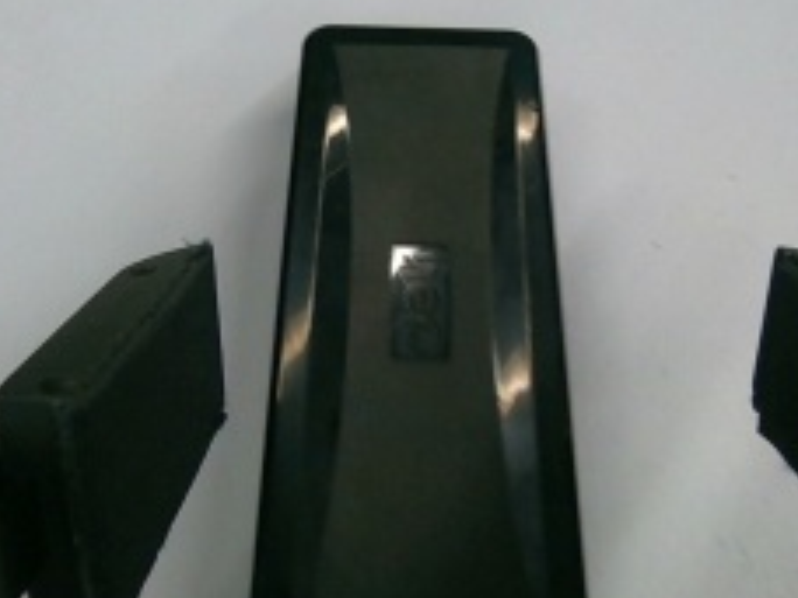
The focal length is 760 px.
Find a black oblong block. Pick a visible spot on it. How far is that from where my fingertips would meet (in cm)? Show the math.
Where the fingertips would meet: at (488, 295), depth ≈ 11.4 cm
Black oblong block: at (418, 347), depth ≈ 12.7 cm
Forward = object depth − fingertip depth = 12.7 − 11.4 = 1.3 cm
Right of the fingertips ≈ -1.1 cm
Down from the fingertips ≈ 1.0 cm
Total distance = √(forward² + right² + down²) = √(1.3² + (-1.1)² + 1.0²) = 2.0 cm
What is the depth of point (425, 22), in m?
0.199
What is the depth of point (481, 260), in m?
0.135
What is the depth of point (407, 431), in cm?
12.1
